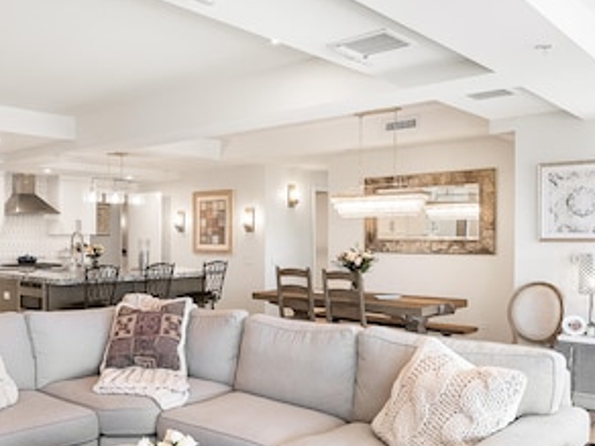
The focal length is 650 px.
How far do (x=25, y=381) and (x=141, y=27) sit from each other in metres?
2.27

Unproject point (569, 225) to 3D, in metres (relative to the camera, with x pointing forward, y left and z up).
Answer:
(5.85, -2.18, -0.02)

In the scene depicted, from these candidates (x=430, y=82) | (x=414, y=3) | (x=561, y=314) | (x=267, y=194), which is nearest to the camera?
(x=414, y=3)

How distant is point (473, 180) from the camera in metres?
7.50

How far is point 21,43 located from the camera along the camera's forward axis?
13.4 feet

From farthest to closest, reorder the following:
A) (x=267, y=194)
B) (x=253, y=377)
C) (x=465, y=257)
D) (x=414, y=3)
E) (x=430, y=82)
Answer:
1. (x=267, y=194)
2. (x=465, y=257)
3. (x=430, y=82)
4. (x=253, y=377)
5. (x=414, y=3)

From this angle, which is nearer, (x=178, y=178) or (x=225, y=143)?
(x=225, y=143)

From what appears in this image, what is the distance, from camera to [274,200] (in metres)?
9.50

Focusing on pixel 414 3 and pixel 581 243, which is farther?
pixel 581 243

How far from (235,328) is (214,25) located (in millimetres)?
1879

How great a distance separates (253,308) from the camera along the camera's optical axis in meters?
9.45

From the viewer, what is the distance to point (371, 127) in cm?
720

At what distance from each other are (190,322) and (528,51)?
246cm

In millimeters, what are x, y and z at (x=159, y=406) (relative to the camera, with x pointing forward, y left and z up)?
(3354, 735, -973)

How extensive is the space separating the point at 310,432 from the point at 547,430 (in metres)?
0.96

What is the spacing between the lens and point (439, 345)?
3070 mm

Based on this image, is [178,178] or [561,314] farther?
[178,178]

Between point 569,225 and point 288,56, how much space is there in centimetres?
280

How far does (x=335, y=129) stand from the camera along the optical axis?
754cm

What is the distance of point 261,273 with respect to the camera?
9.35 meters

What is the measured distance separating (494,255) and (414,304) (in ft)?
5.97

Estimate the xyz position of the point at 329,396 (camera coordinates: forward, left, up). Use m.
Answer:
(3.38, -0.14, -0.88)

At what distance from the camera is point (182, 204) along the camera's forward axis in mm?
10476
